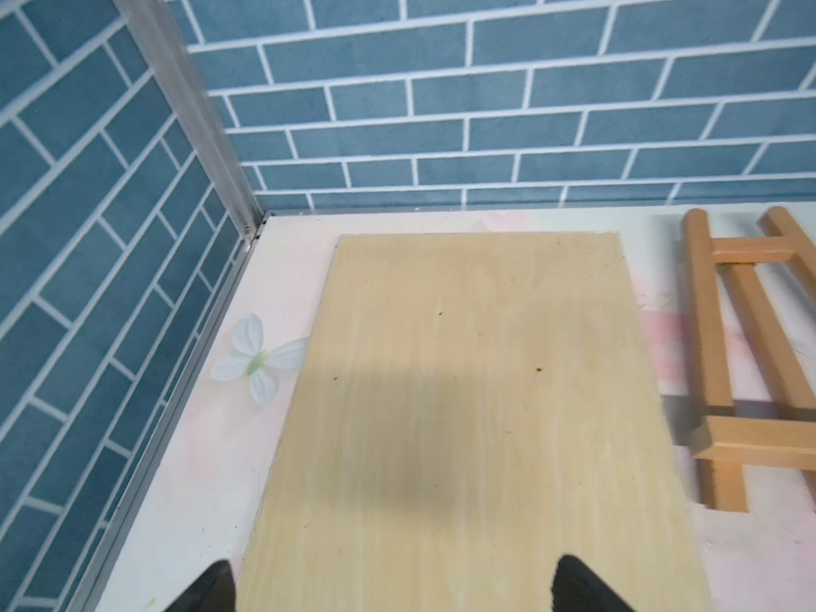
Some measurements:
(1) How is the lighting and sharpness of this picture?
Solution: The scene is brightly lit and mostly clear, with a soft shadow in the middle and blurry dark tips at the bottom edge.
(2) Is the board at (449, 368) less than 590 millimetres away from the gripper tips or not? Yes or no?
Solution: Yes.
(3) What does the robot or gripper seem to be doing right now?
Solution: It isn't holding anything in view and seems to be just facing the work surface, so no clear task can be seen.
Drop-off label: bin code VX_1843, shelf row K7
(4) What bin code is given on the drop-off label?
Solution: VX_1843
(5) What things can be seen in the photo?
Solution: There is a pale wooden board, a wooden frame or stand, a surface with a floral print, blue brick-patterned walls with a grey metal strip, and two dark gripper tips.
